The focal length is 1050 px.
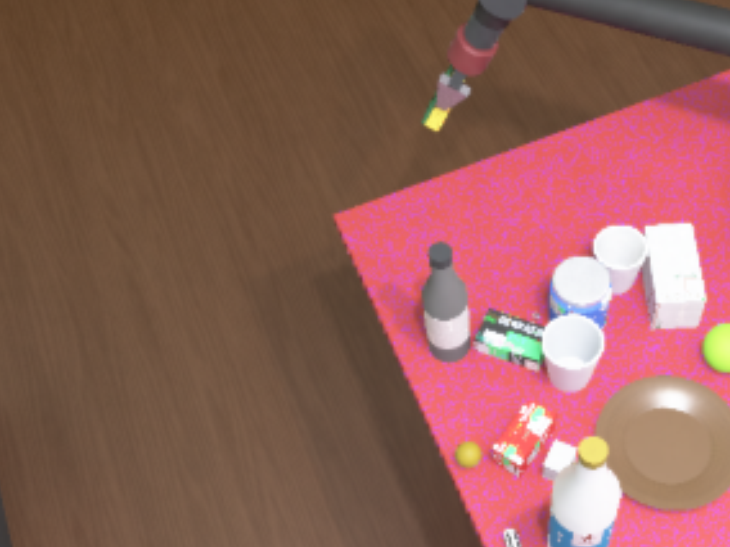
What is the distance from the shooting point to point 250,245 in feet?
8.453

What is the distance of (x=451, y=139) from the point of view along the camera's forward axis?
2687 mm

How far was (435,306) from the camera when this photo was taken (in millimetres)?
1356

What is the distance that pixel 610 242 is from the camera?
4.884 ft

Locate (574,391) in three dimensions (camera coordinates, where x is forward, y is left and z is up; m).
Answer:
(1.421, -0.289, -0.163)

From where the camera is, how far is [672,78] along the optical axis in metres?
2.717

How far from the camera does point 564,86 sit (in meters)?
2.744

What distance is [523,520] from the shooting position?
4.358 feet

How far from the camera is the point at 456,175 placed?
1.655m

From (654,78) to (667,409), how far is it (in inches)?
60.80

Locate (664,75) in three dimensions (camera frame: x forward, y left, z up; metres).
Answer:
(2.725, -0.780, 0.514)

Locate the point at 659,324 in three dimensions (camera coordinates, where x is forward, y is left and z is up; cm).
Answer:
(145.0, -41.4, -7.2)

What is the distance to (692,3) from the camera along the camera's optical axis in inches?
50.46
